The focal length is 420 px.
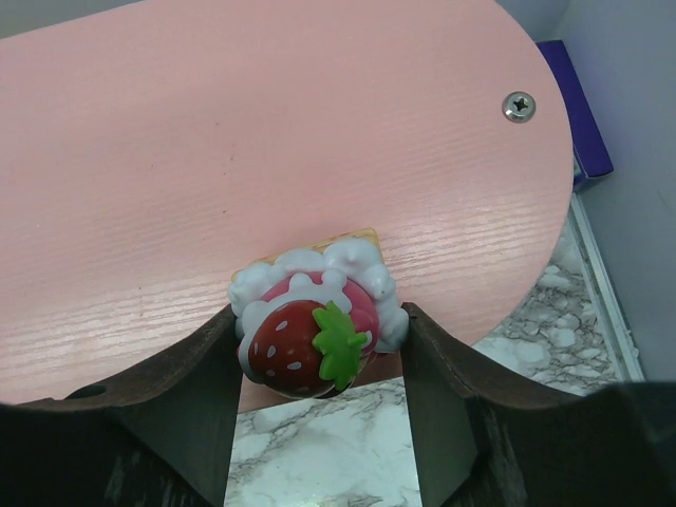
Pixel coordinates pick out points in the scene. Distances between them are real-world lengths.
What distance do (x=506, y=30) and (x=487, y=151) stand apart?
0.05 meters

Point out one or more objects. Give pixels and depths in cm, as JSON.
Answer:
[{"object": "strawberry-topped toy", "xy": [312, 330], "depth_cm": 10.1}, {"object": "shelf", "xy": [210, 158], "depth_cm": 16.7}]

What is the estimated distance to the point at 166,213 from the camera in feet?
0.54

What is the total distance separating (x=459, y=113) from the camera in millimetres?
163

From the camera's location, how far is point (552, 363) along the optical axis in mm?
482

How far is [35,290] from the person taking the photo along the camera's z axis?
0.541 ft

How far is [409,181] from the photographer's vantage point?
6.30 inches

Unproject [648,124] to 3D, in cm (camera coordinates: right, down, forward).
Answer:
(31.9, -13.7, 42.5)

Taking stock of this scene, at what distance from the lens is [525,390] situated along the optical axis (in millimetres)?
69

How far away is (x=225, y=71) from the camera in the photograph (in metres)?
0.17

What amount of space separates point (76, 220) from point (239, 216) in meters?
0.07

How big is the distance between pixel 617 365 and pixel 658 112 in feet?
0.92

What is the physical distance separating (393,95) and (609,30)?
16.94 inches

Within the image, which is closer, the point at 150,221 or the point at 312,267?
the point at 312,267

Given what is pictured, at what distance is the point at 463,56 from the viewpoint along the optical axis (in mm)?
167

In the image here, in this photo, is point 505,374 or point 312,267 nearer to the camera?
point 505,374

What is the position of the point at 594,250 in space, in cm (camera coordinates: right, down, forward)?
(31.7, -0.6, 51.5)

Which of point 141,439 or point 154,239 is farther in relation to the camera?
point 154,239
